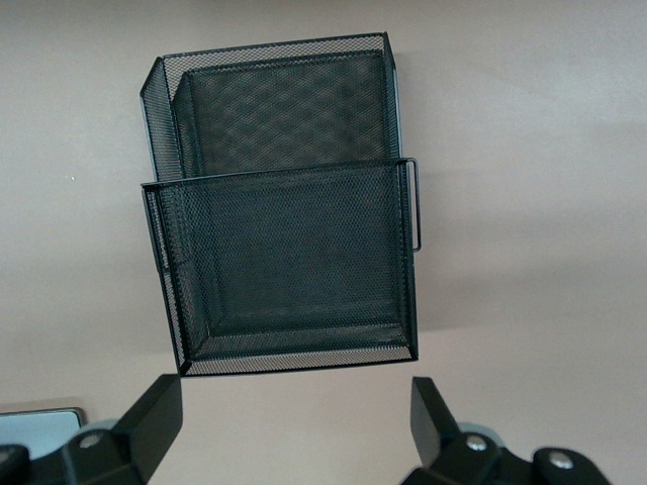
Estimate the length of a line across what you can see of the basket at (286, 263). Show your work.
Actual size ≈ 25.0 cm
Edge pixels: (161, 277), (412, 257)
Size in the image = sqrt((412 - 161)^2 + (277 - 257)^2) = 252 px
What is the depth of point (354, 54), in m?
0.471
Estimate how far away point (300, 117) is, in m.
0.489
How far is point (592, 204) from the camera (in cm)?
50.1
